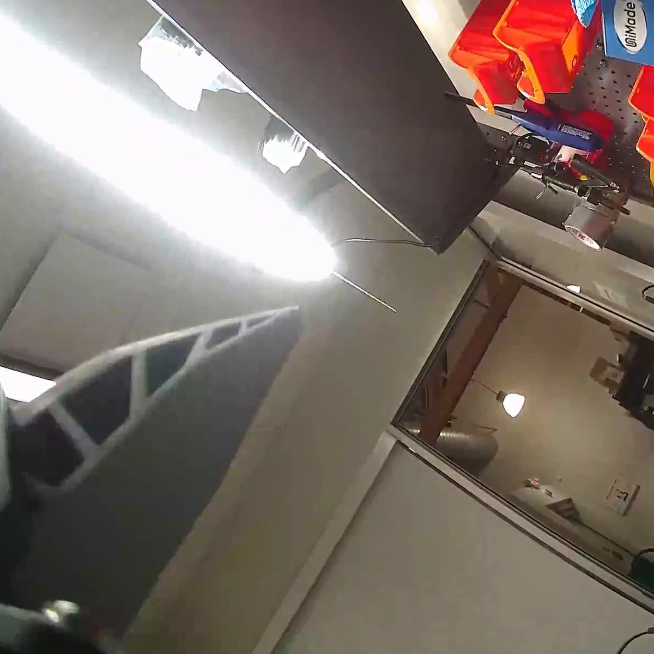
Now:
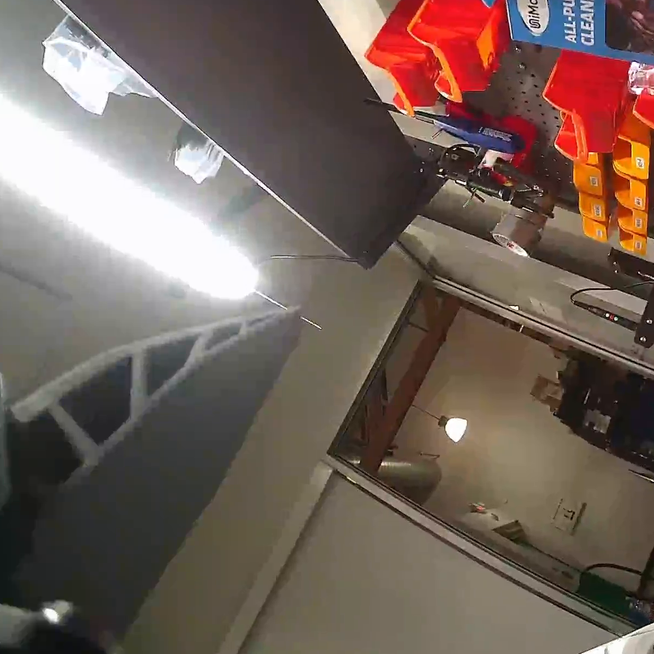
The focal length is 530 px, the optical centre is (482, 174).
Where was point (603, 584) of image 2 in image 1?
[653, 569]
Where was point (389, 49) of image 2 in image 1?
[473, 49]
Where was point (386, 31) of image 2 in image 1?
[468, 31]
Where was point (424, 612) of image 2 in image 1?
[478, 585]
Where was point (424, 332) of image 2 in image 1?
[485, 309]
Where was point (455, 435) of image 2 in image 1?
[512, 410]
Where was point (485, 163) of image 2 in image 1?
[561, 157]
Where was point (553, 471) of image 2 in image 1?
[608, 452]
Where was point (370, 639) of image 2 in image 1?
[424, 607]
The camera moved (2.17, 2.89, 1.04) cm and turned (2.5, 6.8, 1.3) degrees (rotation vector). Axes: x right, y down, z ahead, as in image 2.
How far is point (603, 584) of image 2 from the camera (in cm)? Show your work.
Match in image 1: (653, 569)
Lens distortion: too large to triangulate
Depth by eye ≈ 220.4 cm
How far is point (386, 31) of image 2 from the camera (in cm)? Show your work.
Match in image 1: (468, 31)
Lens distortion: small
With the camera's turn undone = (468, 31) rotated by (-2.5, -6.8, -1.3) degrees = (402, 55)
Shift in y = 55 - 31 = 24 px
Pixels from centre = 55 - 174 = -119 px
Depth = (focal length · move down - pixels from centre · move ahead) / shift = (530 · 2.89 - (-119) · 1.04) / 24 = (1531.7 - (-123.76)) / 24 = 1655.46 / 24 = 69.0 cm
